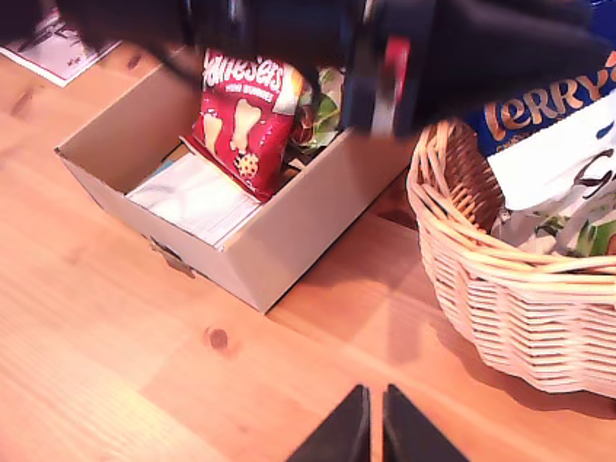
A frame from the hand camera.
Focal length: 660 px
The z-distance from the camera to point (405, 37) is 8.5 in.
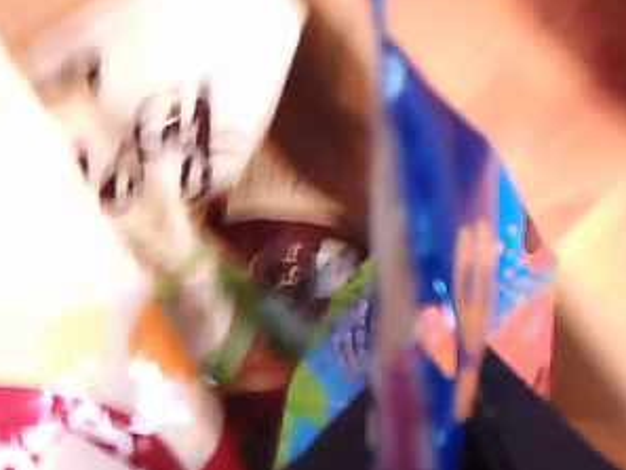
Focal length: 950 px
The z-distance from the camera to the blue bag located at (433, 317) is 3.4 in.
